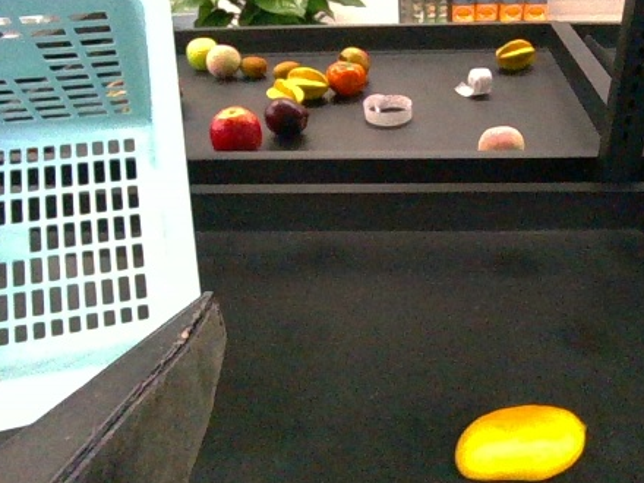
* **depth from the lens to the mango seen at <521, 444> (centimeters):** 52.5
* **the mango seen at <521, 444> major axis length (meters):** 0.118
